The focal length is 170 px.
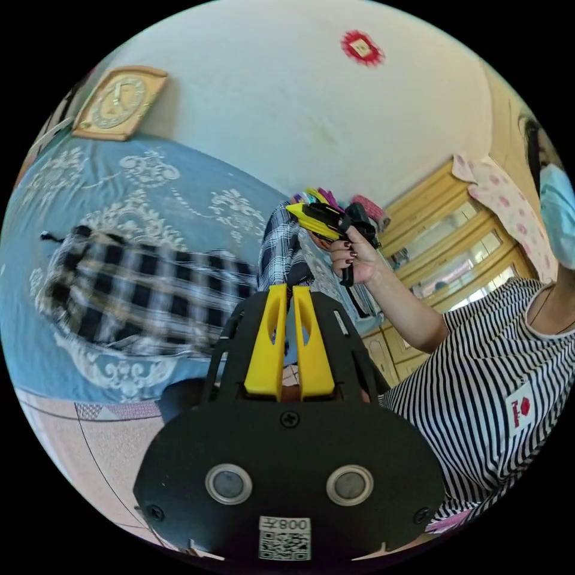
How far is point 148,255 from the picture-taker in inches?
14.28

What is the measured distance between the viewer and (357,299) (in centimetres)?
115.6

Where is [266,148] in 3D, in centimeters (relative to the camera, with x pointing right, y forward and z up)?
(-18.8, 102.3, 113.9)

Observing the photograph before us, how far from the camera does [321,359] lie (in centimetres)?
7.3

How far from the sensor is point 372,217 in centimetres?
169.9

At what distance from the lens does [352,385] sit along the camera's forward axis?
6.2cm

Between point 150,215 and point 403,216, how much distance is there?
2585 mm

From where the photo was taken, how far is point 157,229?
46.4 cm

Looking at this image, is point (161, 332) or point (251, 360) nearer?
point (251, 360)

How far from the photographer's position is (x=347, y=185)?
1.53 meters

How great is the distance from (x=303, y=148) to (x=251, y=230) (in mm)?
954

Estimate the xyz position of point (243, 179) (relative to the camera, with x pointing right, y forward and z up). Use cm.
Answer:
(-35.4, 106.1, 84.3)

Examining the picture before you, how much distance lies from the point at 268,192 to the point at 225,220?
2.320ft

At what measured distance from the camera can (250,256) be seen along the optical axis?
770 millimetres

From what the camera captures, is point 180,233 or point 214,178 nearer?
point 180,233

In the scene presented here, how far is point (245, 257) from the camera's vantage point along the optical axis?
73.8 centimetres

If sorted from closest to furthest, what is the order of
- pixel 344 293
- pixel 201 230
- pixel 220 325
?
pixel 220 325 < pixel 201 230 < pixel 344 293

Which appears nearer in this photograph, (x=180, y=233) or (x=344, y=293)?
(x=180, y=233)

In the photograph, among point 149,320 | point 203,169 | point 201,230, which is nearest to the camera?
point 149,320

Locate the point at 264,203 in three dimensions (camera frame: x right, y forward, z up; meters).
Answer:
(-0.191, 1.111, 0.650)

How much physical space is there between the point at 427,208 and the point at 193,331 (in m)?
2.63

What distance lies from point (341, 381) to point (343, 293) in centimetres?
117.3

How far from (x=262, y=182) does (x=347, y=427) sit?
1610mm
